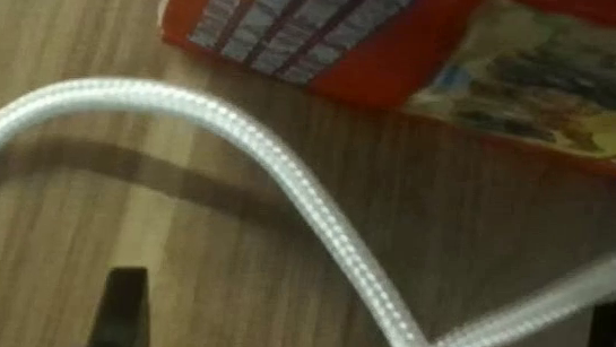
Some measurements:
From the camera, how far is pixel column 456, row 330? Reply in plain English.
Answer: In this image, the depth of pixel column 456, row 330 is roughly 8.1 inches.
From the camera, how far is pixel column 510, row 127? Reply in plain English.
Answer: In this image, the depth of pixel column 510, row 127 is roughly 7.6 inches.
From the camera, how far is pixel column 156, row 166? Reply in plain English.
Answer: In this image, the depth of pixel column 156, row 166 is roughly 7.4 inches.
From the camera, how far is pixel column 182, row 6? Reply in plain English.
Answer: In this image, the depth of pixel column 182, row 6 is roughly 6.4 inches.
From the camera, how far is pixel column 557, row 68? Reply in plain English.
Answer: In this image, the depth of pixel column 557, row 68 is roughly 5.8 inches.
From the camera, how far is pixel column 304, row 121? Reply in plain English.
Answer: In this image, the depth of pixel column 304, row 121 is roughly 7.8 inches.
